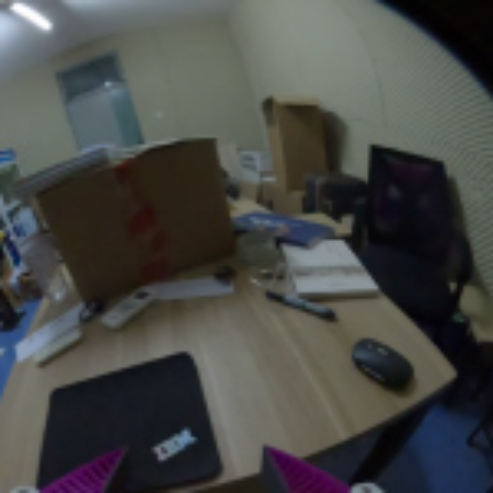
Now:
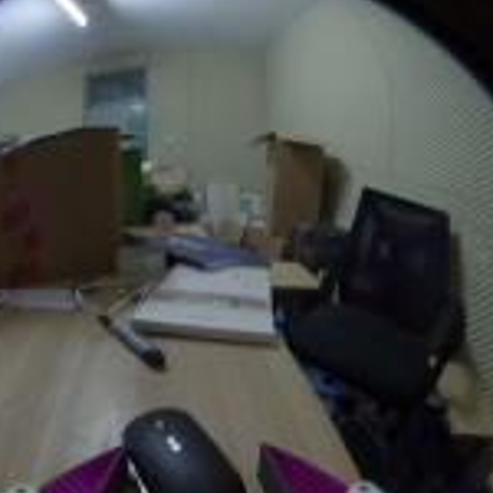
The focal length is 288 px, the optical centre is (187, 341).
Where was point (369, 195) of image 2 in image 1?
[377, 152]
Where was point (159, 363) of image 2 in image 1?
[332, 317]
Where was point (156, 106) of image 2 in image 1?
[136, 87]
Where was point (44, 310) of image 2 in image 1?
[207, 298]
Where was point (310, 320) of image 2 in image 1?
hidden
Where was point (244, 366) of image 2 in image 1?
[373, 310]
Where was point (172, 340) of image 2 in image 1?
[326, 301]
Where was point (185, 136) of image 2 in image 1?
[173, 108]
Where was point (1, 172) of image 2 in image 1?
[116, 184]
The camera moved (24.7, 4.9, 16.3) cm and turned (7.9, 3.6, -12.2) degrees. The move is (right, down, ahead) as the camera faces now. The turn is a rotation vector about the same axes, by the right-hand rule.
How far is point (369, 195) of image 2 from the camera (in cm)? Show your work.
In image 1: (377, 152)
Lens distortion: too large to triangulate
Estimated depth ≈ 92.9 cm
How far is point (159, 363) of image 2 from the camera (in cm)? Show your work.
In image 1: (332, 317)
Lens distortion: too large to triangulate
Estimated depth ≈ 29.6 cm
